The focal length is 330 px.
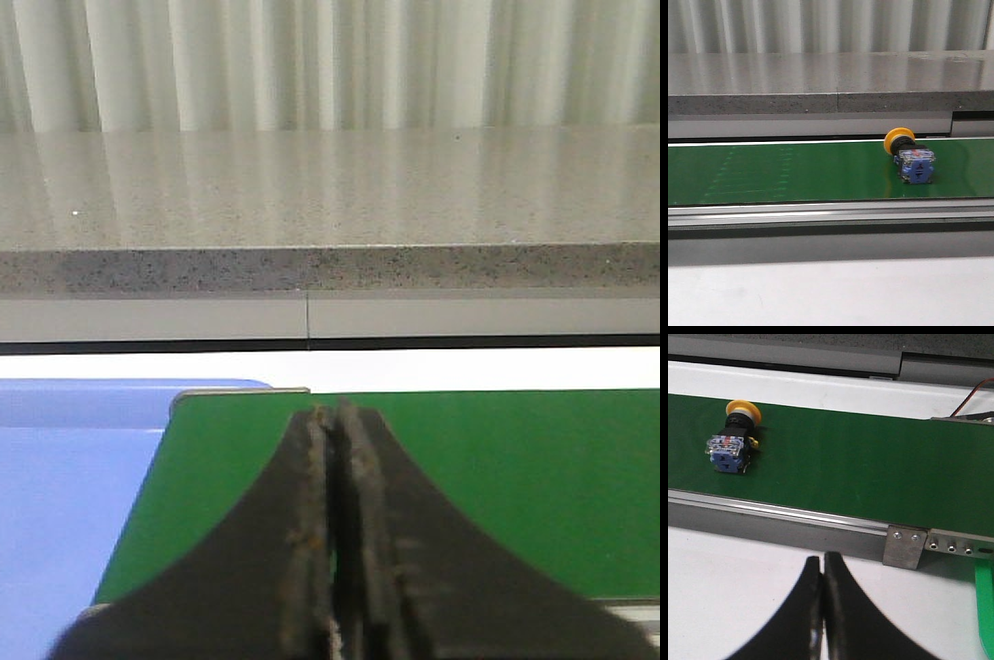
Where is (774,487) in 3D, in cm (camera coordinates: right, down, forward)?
(-5.4, -0.9, 31.9)

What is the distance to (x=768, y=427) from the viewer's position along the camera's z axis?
1.203 feet

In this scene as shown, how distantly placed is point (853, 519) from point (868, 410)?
0.745ft

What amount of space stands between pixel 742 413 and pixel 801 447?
69 mm

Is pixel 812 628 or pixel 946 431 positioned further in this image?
pixel 946 431

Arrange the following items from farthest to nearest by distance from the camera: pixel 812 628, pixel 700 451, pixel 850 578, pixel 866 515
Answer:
1. pixel 700 451
2. pixel 866 515
3. pixel 850 578
4. pixel 812 628

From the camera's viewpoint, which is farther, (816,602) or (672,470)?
(672,470)

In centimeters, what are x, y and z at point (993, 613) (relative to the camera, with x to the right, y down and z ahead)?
(13.6, 9.8, 28.4)

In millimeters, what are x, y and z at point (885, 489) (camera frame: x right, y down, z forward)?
(51, -7, 312)

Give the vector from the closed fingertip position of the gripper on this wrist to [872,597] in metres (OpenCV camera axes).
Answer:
(0.041, 0.066, 0.204)

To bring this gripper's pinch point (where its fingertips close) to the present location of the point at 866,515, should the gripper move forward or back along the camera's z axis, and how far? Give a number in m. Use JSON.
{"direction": "forward", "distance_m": 0.179}

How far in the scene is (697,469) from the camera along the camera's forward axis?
33.7cm

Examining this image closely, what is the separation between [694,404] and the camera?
0.397 metres

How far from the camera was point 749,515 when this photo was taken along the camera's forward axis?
32.5cm

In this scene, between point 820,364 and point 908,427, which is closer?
point 908,427

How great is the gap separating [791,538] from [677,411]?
0.204 meters

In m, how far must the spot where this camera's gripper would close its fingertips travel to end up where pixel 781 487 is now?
0.210

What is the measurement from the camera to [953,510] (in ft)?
0.964

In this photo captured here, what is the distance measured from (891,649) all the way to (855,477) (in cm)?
26.4

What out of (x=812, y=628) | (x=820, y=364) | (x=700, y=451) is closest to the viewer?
(x=812, y=628)

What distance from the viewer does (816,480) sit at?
0.322 meters

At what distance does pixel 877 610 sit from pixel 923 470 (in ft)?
0.853

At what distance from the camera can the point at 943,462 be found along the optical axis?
0.327m

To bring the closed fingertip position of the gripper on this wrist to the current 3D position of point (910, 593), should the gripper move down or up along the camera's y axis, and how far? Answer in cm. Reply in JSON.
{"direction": "down", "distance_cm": 6.3}

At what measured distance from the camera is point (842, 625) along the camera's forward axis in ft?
0.238

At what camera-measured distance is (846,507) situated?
0.303 m

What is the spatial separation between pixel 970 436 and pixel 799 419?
0.599 ft
